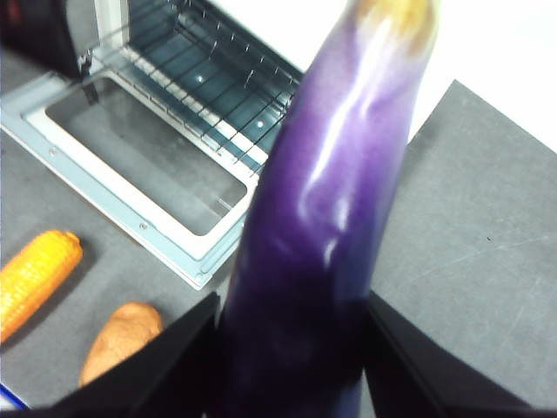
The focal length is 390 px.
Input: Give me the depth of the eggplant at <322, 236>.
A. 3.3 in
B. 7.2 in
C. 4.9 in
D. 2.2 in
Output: A. 3.3 in
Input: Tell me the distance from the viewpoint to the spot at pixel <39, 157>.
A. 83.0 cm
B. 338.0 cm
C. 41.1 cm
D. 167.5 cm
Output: C. 41.1 cm
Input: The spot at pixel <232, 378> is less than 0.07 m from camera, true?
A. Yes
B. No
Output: B. No
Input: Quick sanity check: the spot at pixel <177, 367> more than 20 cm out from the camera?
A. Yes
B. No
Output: B. No
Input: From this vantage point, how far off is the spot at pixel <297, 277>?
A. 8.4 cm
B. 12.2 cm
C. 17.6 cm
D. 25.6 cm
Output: A. 8.4 cm
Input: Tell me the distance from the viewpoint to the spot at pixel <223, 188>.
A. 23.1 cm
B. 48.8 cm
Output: B. 48.8 cm
